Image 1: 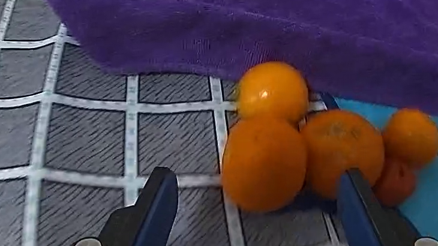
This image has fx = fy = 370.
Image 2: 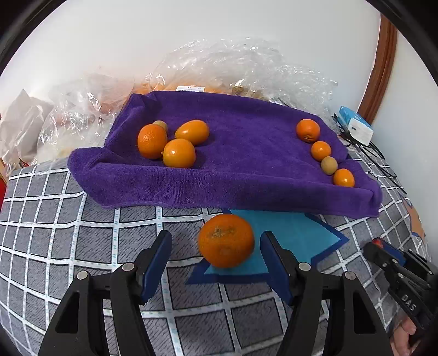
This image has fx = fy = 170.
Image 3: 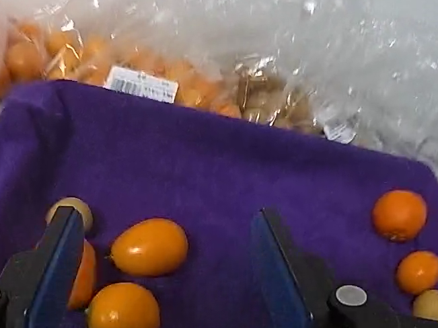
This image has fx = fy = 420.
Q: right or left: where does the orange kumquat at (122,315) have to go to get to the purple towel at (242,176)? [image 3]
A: right
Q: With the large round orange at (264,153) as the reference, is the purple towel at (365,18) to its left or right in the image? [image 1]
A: right
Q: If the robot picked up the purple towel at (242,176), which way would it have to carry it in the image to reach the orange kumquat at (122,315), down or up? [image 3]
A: down
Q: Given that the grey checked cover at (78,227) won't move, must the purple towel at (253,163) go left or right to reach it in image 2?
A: left
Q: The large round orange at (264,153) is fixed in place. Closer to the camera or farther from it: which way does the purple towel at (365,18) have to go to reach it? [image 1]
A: closer
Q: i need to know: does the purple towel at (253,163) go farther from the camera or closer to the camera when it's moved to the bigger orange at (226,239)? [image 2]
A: closer
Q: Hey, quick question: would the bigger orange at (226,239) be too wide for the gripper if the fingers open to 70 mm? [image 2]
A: no
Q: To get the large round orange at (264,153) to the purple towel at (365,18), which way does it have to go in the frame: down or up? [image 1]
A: up
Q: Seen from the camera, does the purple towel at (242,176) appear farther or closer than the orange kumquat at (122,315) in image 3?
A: farther
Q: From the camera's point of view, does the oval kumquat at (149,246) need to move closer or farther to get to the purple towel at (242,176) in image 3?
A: farther
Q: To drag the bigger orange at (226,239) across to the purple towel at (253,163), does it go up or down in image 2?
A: up
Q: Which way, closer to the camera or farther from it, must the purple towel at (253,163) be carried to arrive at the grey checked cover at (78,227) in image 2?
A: closer
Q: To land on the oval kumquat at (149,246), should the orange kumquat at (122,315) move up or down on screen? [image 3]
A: up
